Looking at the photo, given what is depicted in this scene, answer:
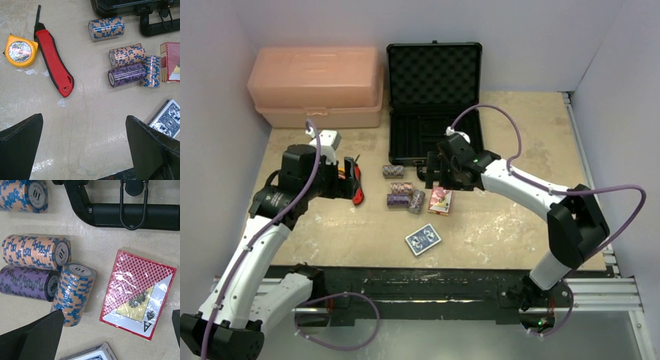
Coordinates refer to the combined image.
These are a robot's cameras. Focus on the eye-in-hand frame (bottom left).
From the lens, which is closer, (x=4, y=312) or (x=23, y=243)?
(x=23, y=243)

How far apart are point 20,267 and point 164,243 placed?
17.5cm

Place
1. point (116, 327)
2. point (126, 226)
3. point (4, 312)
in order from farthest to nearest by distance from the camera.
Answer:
1. point (4, 312)
2. point (116, 327)
3. point (126, 226)

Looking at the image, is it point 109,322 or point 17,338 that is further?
point 109,322

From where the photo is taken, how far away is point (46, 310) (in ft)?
0.94

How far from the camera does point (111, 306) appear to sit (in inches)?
8.65

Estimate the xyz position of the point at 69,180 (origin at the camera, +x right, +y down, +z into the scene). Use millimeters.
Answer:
(-19, -86, 185)

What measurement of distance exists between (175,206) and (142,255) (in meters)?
0.07

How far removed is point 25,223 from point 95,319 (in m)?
0.16

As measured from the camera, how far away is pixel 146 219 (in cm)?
18.0

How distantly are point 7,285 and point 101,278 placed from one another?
4.45 inches

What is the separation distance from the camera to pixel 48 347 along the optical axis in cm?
12.0

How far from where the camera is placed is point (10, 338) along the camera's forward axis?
90 mm

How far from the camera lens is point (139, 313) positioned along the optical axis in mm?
208

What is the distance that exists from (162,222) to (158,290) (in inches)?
2.77

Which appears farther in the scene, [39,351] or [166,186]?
[166,186]

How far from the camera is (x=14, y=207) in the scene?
0.737ft

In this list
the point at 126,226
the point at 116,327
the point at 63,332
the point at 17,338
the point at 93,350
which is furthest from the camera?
the point at 63,332

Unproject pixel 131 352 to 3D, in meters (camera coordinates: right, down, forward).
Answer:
(0.055, 0.110, 0.247)

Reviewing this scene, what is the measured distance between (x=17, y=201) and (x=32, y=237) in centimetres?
4.0

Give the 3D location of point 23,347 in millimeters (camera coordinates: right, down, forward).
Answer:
(-29, 35, 90)

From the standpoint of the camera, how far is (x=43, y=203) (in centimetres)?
23.5

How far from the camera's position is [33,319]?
29.9 cm
